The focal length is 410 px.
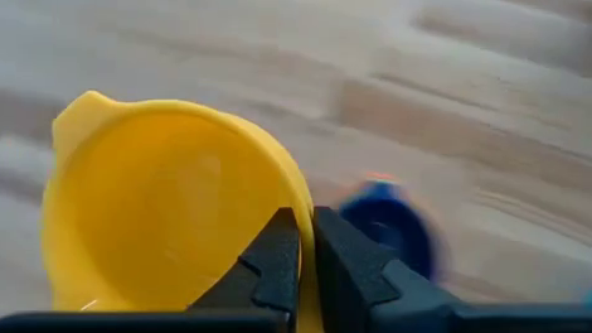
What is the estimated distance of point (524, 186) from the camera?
312 mm

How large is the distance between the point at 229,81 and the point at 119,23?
4.26 inches

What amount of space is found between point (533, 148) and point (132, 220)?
29.9 centimetres

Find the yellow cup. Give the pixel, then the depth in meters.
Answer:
(170, 220), 0.125 meters

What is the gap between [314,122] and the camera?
317 mm

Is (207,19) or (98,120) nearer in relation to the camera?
(98,120)

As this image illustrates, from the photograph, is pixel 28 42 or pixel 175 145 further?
pixel 28 42

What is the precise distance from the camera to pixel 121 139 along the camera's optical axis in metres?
0.11

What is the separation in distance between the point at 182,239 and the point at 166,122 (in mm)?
37

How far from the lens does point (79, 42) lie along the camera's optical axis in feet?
1.06

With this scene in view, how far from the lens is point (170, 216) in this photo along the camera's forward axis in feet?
0.41

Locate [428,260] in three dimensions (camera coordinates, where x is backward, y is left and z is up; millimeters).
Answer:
(-245, -77, -55)

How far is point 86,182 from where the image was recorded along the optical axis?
0.11 metres

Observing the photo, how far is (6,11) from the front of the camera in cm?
32.8

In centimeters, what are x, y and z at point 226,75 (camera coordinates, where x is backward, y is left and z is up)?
(-32.2, 5.6, 7.3)

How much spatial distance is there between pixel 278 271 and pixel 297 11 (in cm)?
29.5

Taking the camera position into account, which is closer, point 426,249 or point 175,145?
point 175,145

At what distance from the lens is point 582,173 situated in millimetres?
313
